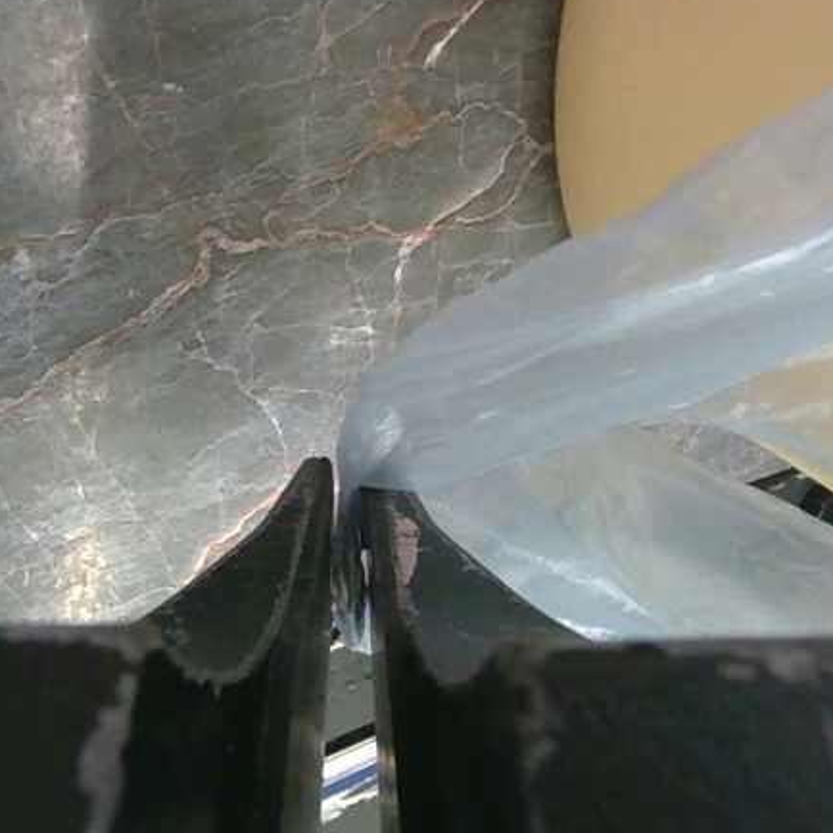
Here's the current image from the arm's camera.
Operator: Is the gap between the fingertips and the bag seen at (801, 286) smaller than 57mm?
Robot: no
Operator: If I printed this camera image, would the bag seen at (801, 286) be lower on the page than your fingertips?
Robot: no
